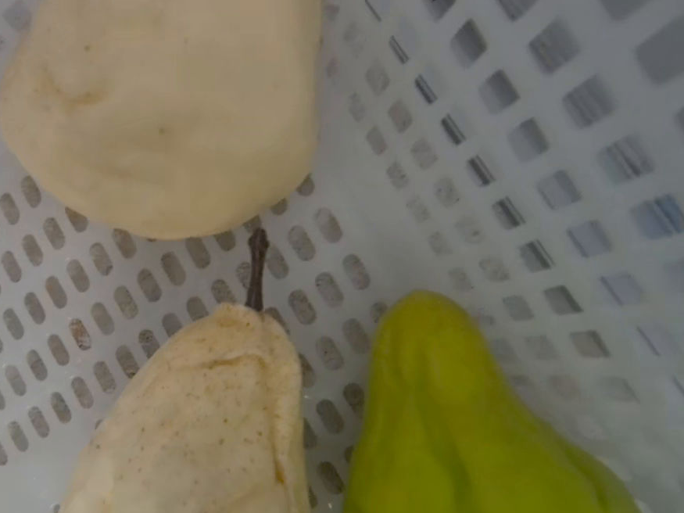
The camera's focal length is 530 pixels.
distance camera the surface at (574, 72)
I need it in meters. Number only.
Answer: 0.115
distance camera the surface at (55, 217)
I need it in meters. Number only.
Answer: 0.166
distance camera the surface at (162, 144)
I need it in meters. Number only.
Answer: 0.114
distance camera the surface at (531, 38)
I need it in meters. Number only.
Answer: 0.118
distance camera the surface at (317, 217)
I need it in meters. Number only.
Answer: 0.179
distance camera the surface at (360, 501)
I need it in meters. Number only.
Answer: 0.131
